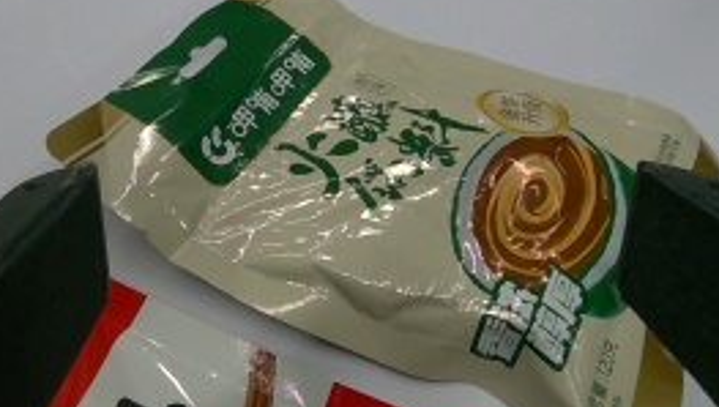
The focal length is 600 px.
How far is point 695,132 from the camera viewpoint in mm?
205

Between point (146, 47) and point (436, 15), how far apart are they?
0.388 ft

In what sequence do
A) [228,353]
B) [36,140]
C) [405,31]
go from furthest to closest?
[405,31] → [36,140] → [228,353]

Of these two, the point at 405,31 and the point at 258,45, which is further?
the point at 405,31

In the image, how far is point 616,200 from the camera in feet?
0.580

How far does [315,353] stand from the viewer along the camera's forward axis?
0.529 feet

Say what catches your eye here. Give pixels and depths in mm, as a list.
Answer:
- beige pouch (375,198): 177 mm

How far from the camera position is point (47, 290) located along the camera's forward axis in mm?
74

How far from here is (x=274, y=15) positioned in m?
0.218

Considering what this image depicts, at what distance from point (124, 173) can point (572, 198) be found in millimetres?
128

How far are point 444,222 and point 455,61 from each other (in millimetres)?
82

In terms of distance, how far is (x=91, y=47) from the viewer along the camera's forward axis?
226 millimetres

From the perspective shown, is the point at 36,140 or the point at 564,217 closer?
the point at 564,217

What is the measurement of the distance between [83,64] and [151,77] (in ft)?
0.182

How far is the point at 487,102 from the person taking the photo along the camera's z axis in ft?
0.662

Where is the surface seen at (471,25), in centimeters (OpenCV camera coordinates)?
(4.4, -7.1, 23.8)

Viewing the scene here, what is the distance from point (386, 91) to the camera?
20.9 centimetres

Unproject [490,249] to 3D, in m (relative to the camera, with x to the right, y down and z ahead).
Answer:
(0.034, 0.012, 0.161)
